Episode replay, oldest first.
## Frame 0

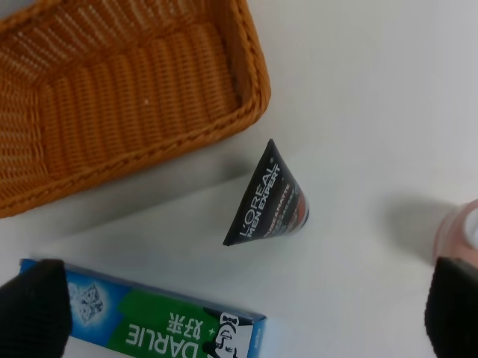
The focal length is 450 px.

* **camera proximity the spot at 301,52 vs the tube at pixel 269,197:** tube at pixel 269,197
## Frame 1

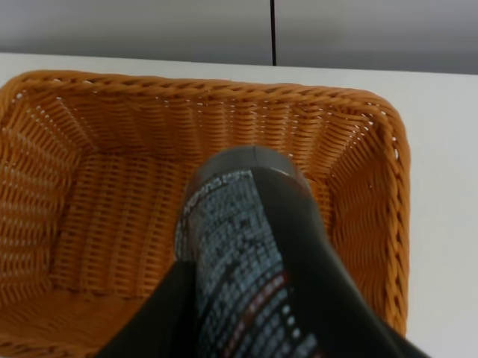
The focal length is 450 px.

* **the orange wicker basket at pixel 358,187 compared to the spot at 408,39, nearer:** orange wicker basket at pixel 358,187
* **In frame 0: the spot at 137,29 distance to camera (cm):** 46.5
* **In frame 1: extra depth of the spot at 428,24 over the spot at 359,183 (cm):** 6.9
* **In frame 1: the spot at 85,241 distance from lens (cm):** 36.8
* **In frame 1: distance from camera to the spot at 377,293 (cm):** 27.7
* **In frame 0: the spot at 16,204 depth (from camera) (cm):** 39.7
